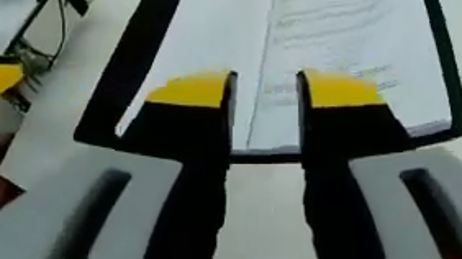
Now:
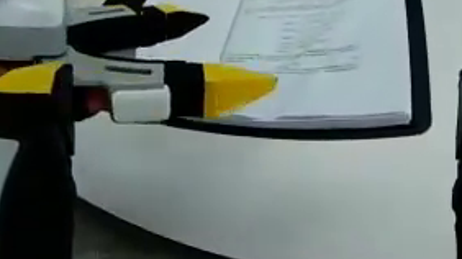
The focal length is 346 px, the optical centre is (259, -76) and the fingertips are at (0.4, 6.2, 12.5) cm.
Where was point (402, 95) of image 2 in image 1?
[441, 105]
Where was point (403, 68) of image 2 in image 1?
[438, 79]
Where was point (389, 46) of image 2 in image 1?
[421, 61]
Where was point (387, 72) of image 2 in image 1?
[423, 86]
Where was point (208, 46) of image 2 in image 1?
[244, 80]
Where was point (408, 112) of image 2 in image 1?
[449, 118]
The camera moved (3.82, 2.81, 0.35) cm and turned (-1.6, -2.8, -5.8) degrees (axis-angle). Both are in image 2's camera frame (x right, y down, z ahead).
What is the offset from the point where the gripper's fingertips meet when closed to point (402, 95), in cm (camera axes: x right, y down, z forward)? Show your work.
In image 1: (441, 105)
Lens distortion: too large to triangulate
Depth by eye ≈ 22.3 cm
Right of the camera ≈ 10.8 cm
Down from the camera ≈ 13.0 cm
From the fingertips = (right, down, depth) - fingertips = (10.8, 13.0, 22.3) - (0.4, 6.2, 12.5) = (10.4, 6.8, 9.8) cm
Would closing now pinch that exact spot? no
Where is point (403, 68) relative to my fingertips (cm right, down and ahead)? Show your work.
In image 1: (438, 79)
Lens distortion: too large to triangulate
Depth by eye ≈ 24.3 cm
Right of the camera ≈ 11.5 cm
Down from the camera ≈ 11.5 cm
From the fingertips = (right, down, depth) - fingertips = (11.5, 11.5, 24.3) - (0.4, 6.2, 12.5) = (11.1, 5.3, 11.8) cm
Would closing now pinch that exact spot? no
